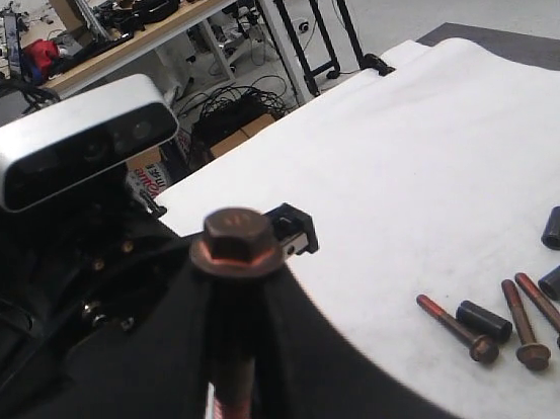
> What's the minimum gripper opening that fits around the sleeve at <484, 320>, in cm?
1.8
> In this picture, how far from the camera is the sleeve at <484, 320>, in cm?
35.9
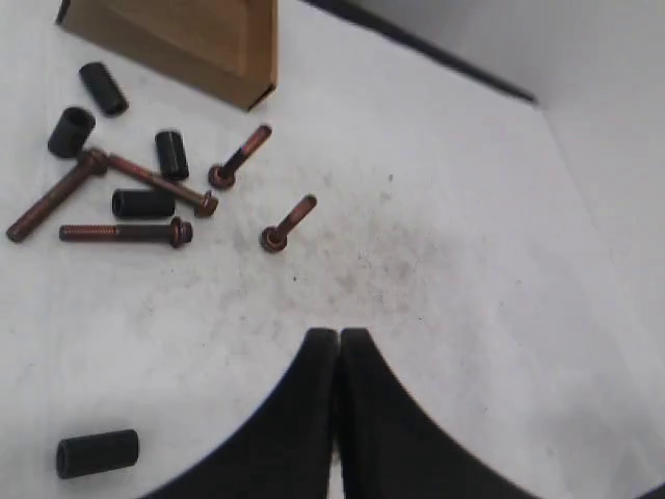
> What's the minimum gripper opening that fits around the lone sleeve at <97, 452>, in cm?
1.7
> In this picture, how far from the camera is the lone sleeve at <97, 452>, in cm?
24.0
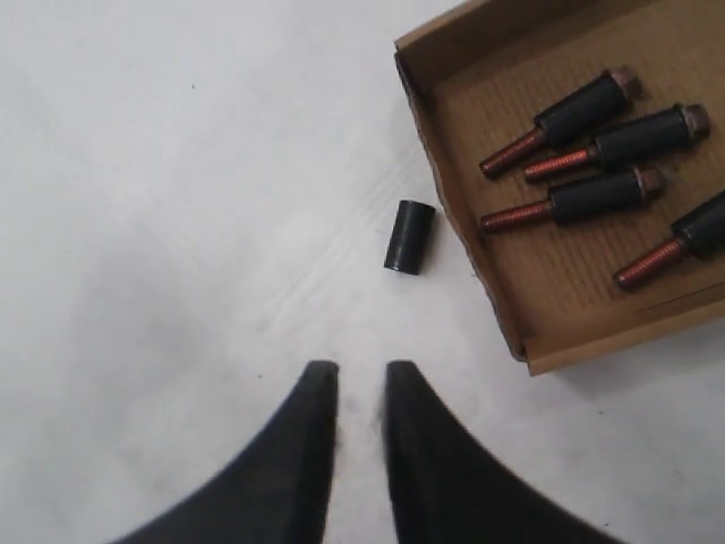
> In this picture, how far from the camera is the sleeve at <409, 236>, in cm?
26.0
